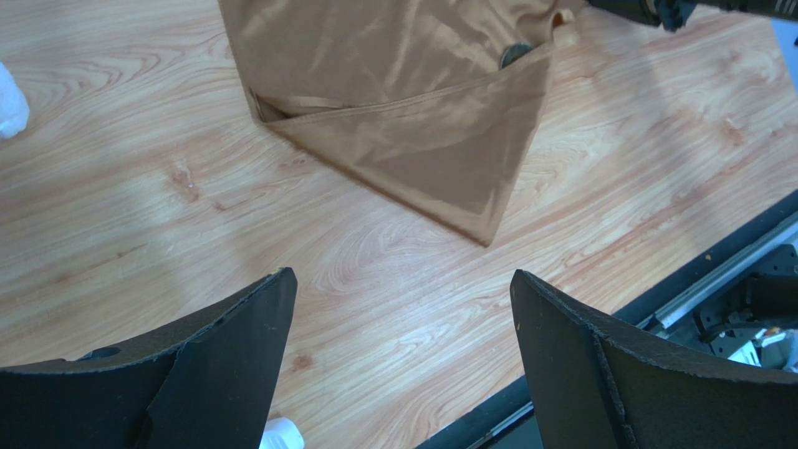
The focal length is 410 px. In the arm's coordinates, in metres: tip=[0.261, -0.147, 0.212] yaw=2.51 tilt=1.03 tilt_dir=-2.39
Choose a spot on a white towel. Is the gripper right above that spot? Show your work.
White towel: at (20, 110)
Where the gripper would land: (330, 278)
Gap right in the picture ≈ -0.215 m
Gap up in the picture ≈ 0.111 m
Picture right, in the arm's axes = (cos(yaw), sin(yaw)) = (cos(2.51), sin(2.51)) = (-0.807, 0.590)
Picture up, in the arm's axes = (-sin(yaw), cos(yaw)) = (-0.590, -0.807)
Move = gap right * picture right + gap up * picture up = -0.215 * (-0.807, 0.590) + 0.111 * (-0.590, -0.807) = (0.108, -0.216) m
Target = tip + move = (0.261, -0.147) + (0.108, -0.216) = (0.369, -0.363) m
Length of the move = sqrt(0.108^2 + (-0.216)^2) = 0.241 m
Lined up (within 0.02 m)? 0.241 >= 0.02, so no
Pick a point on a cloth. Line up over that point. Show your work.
Cloth: at (378, 85)
Where the gripper would land: (330, 278)
Gap right in the picture ≈ 0.037 m
Gap up in the picture ≈ 0.176 m
Picture right, in the arm's axes = (cos(yaw), sin(yaw)) = (cos(2.51), sin(2.51)) = (-0.807, 0.590)
Picture up, in the arm's axes = (-sin(yaw), cos(yaw)) = (-0.590, -0.807)
Move = gap right * picture right + gap up * picture up = 0.037 * (-0.807, 0.590) + 0.176 * (-0.590, -0.807) = (-0.134, -0.120) m
Target = tip + move = (0.261, -0.147) + (-0.134, -0.120) = (0.127, -0.267) m
Length of the move = sqrt((-0.134)^2 + (-0.120)^2) = 0.180 m
Lined up already (within 0.02 m)? 0.180 >= 0.02, so no
